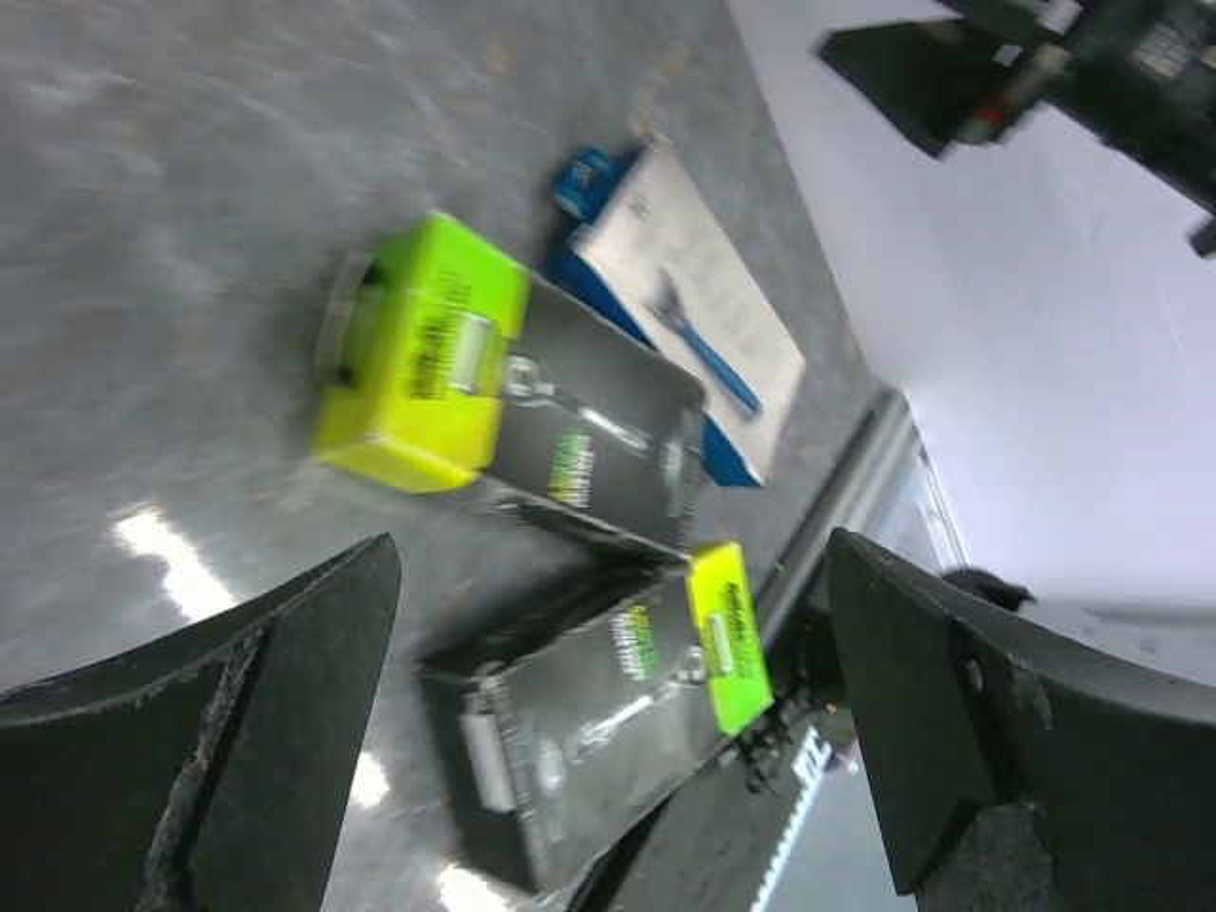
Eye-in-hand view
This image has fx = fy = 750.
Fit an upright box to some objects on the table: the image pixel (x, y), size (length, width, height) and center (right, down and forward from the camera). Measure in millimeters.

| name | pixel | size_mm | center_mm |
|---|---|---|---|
| black box | [451, 365] | [195, 99, 52] | [-39, -18, 345] |

